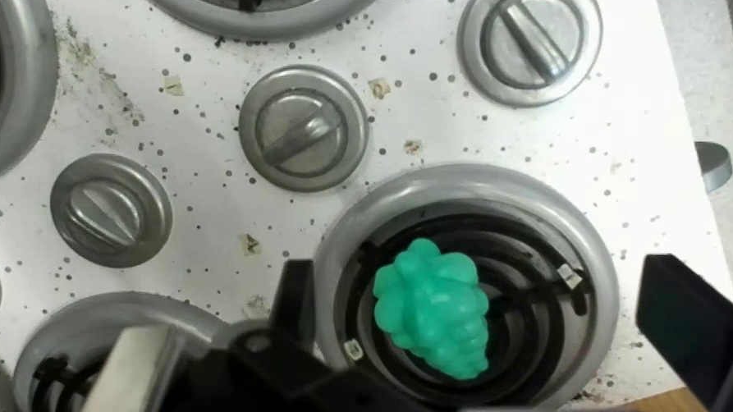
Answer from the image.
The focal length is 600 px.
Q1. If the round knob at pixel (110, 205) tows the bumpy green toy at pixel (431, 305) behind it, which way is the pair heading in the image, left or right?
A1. Left

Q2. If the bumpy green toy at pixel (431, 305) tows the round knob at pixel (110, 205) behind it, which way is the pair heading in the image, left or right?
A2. Right

